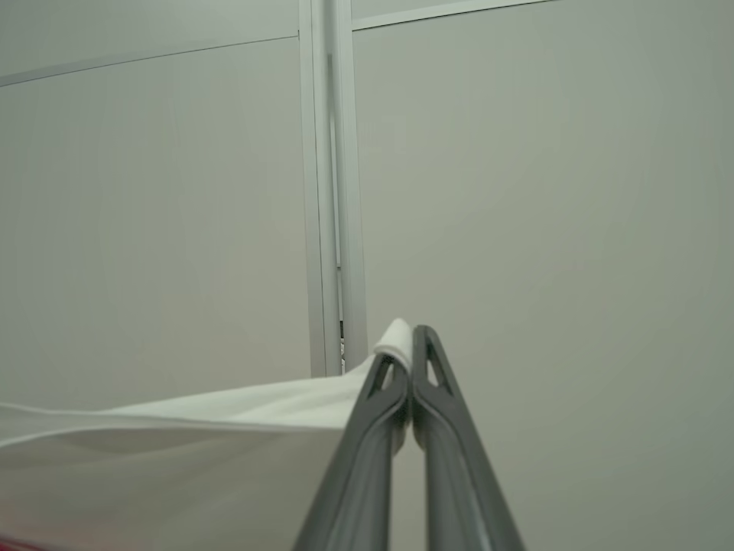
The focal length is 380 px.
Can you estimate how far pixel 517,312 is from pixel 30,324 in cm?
67.0 cm

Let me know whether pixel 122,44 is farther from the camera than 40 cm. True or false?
true

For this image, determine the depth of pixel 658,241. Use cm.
39.6 cm

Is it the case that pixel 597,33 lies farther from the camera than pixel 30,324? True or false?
false

